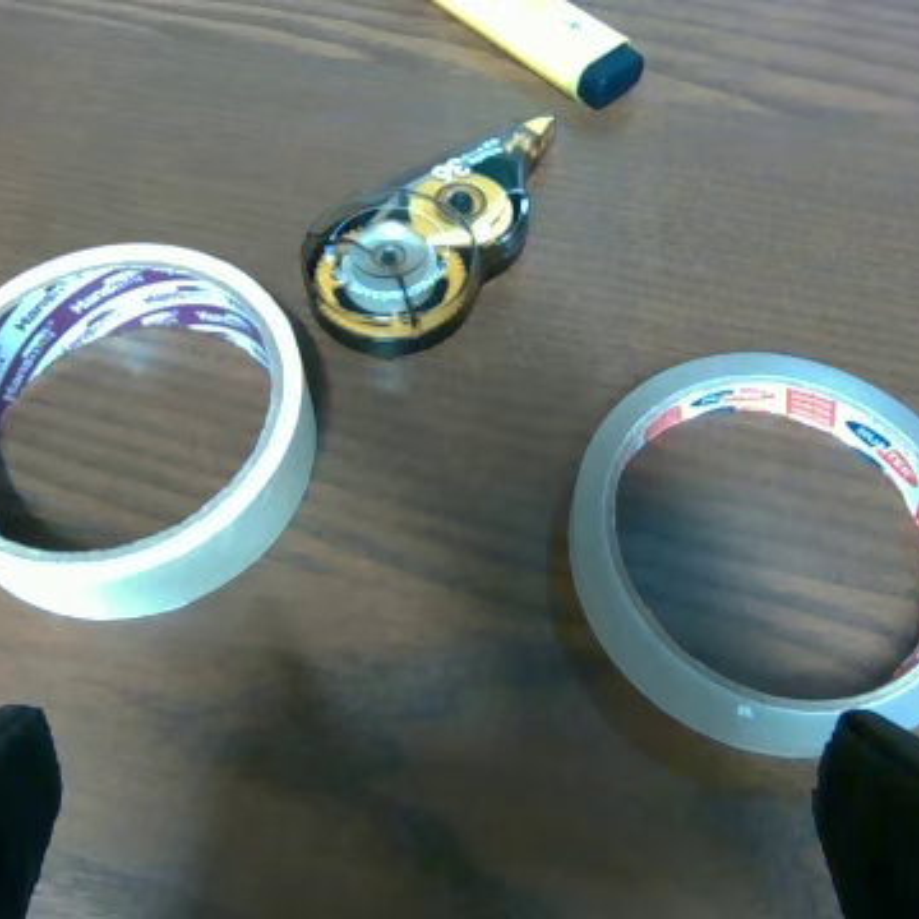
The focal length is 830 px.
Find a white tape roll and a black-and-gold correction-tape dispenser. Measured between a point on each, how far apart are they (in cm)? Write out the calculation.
White tape roll: at (136, 284), depth ≈ 21.3 cm
Black-and-gold correction-tape dispenser: at (404, 251), depth ≈ 22.1 cm
Offset in the image plane ≈ 7.0 cm
Depth offset = 22.1 - 21.3 = 0.8 cm
Straight-line distance = √(offset in the image plane² + depth offset²) = √(7.0² + 0.8²) = 7.0 cm
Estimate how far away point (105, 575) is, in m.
0.170
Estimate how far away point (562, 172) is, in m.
0.251
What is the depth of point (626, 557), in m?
0.192
